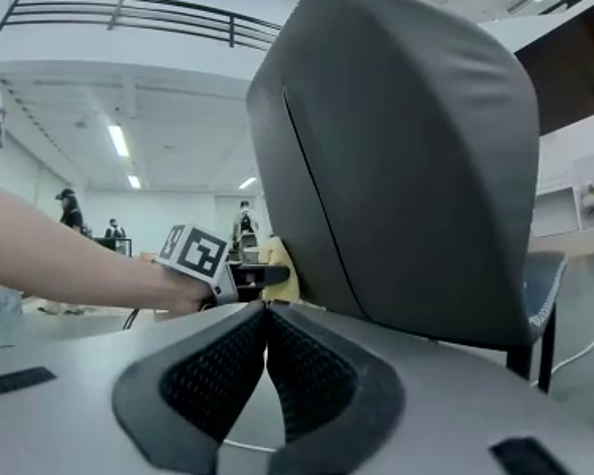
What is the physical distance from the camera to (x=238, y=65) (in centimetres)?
216.8

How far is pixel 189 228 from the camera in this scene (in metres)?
0.296

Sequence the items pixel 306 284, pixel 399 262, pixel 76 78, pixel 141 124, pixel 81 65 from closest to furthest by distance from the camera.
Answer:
pixel 399 262, pixel 306 284, pixel 81 65, pixel 76 78, pixel 141 124

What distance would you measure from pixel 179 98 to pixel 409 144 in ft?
11.463

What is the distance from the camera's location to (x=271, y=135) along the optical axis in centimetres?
34.2

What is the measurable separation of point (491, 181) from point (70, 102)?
420.3 centimetres

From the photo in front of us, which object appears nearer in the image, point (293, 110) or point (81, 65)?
point (293, 110)

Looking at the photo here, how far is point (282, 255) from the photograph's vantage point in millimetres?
416

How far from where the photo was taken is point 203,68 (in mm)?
1980

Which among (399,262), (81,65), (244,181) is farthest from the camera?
(244,181)

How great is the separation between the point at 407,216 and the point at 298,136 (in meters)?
0.171

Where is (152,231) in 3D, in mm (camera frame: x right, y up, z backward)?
(-3881, 16, -5855)

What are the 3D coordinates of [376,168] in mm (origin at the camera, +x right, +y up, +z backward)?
(73, 60, -207)

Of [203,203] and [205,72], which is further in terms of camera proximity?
[203,203]

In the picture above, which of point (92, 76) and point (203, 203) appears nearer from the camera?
point (92, 76)

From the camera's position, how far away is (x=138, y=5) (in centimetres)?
168.2

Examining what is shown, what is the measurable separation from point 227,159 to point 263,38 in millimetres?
2994

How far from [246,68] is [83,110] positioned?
8.542 ft

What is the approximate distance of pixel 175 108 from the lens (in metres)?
2.848

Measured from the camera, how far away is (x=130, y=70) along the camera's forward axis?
169.3cm

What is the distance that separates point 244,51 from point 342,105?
2.898 m

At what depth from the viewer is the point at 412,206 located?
0.188m

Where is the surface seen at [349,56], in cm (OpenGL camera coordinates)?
(5.4, 16.4, -18.0)
